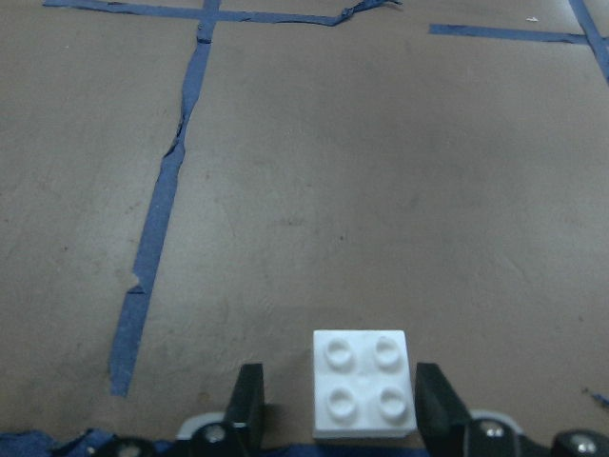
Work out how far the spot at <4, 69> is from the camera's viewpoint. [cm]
24.2 centimeters
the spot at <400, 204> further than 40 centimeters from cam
no
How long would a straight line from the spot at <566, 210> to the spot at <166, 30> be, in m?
0.240 meters
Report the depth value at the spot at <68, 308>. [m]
0.174 meters
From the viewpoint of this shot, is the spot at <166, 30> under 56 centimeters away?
yes
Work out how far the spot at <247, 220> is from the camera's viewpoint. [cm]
19.8 centimeters
